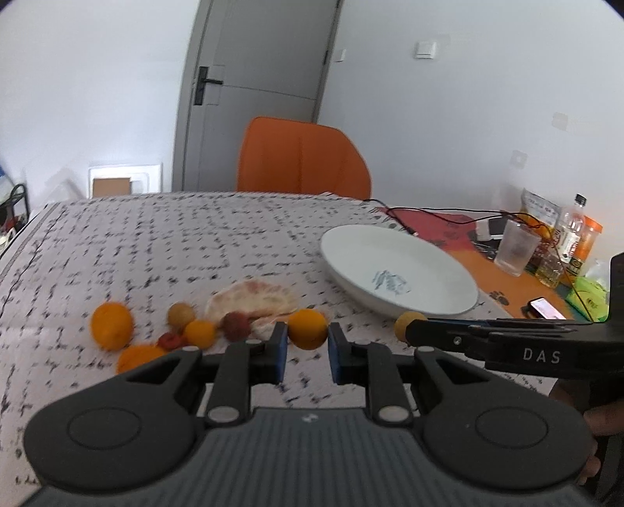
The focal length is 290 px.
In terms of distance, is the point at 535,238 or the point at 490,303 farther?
the point at 535,238

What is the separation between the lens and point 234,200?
1.708 feet

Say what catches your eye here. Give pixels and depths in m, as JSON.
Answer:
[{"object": "tan fruit", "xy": [180, 315], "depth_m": 0.213}, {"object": "orange chair", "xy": [302, 160], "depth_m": 0.886}, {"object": "plastic cup", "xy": [517, 246], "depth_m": 0.479}, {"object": "small orange fruit", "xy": [307, 328], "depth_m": 0.137}, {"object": "phone", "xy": [544, 308], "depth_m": 0.370}, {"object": "red lychee", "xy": [236, 326], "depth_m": 0.221}]

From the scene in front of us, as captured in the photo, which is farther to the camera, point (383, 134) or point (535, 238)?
point (383, 134)

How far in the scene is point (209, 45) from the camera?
1.219m

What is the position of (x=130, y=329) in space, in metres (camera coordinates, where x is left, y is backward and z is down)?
(0.138, -0.187, 0.053)

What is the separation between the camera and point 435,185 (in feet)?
3.384

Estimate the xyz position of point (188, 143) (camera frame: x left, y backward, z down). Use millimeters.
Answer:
(703, -1477, -675)

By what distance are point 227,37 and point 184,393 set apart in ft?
5.900

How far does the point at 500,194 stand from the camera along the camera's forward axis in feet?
2.568

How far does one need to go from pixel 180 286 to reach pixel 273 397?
15.0cm

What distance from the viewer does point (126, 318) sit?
0.186 meters

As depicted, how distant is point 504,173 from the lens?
758mm

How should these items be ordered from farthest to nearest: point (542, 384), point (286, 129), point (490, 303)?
point (286, 129) → point (490, 303) → point (542, 384)

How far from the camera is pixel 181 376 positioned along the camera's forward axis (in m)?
0.073

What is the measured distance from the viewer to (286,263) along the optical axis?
35.1 centimetres

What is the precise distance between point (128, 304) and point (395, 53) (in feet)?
4.786

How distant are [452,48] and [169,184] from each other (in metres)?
1.630
